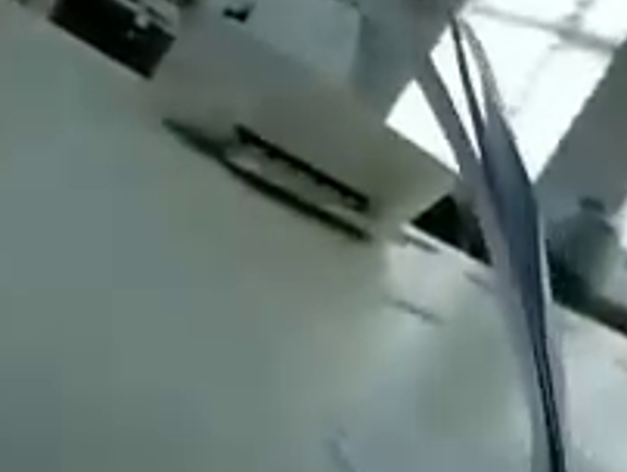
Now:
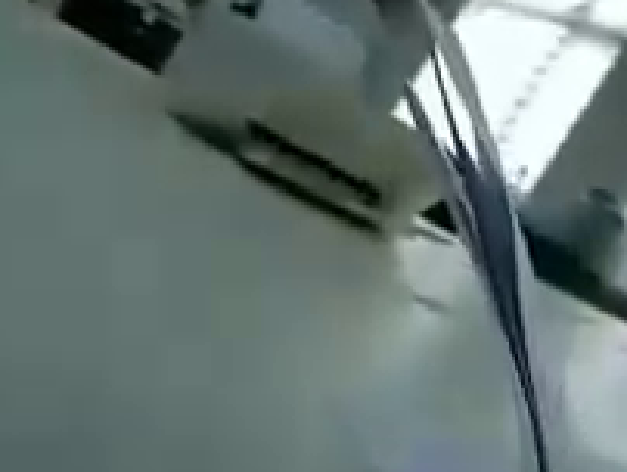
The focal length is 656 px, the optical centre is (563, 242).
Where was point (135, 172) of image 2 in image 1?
[123, 177]
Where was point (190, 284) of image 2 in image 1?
[177, 290]
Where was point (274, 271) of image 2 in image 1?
[262, 278]
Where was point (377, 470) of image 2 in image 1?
out of view
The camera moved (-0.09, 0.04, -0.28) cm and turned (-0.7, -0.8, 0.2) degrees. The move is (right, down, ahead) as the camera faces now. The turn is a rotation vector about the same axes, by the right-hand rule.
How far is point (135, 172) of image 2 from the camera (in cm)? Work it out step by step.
In image 1: (123, 177)
Lens distortion: too large to triangulate
Depth by eye ≈ 41.9 cm
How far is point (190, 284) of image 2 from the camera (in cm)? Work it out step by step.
In image 1: (177, 290)
Lens distortion: too large to triangulate
Depth by eye ≈ 33.0 cm
